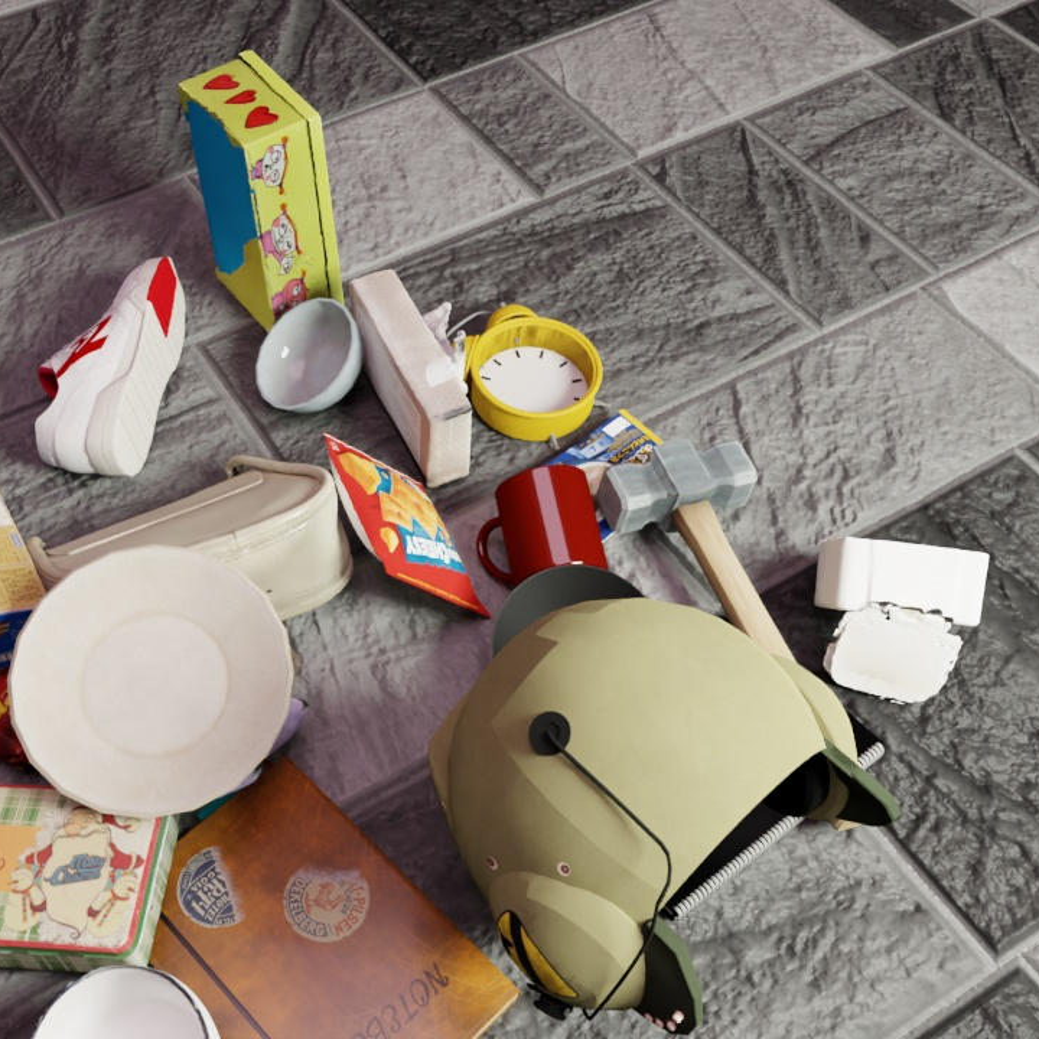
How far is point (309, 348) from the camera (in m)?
1.139
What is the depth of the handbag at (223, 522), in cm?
102.7
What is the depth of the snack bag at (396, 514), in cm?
102.5
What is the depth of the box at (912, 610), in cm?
97.8
